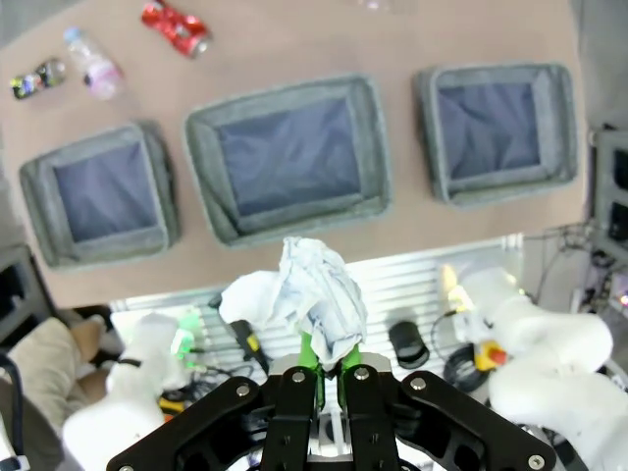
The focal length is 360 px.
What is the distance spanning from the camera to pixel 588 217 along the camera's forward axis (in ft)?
5.063

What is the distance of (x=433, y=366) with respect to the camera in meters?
0.920

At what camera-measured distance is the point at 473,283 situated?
0.773 metres

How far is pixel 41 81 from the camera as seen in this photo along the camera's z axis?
1.533 feet

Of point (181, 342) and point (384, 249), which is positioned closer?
point (384, 249)

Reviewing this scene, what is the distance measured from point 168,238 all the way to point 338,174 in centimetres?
29.6

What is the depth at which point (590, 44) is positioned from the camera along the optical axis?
48.66 inches

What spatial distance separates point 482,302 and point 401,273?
0.659 ft

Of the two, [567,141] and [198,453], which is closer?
[198,453]

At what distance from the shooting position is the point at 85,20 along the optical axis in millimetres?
470

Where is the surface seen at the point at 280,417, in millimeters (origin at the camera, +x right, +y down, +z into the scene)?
(-9, 47, 90)

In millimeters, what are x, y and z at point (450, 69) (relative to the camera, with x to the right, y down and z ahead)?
(210, -266, 470)

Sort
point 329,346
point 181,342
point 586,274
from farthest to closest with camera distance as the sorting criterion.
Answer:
point 586,274, point 181,342, point 329,346

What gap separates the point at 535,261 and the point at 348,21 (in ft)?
5.434

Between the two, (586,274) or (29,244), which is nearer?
(29,244)

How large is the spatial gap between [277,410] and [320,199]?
52.4 cm

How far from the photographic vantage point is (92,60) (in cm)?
46.6

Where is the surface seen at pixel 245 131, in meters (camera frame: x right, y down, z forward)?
(-0.107, -0.183, 0.556)

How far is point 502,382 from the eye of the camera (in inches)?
19.10

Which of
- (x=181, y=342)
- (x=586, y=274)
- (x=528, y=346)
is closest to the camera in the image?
(x=528, y=346)

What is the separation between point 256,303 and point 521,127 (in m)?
0.632

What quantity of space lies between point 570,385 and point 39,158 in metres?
0.976

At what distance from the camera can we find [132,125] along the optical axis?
479 mm
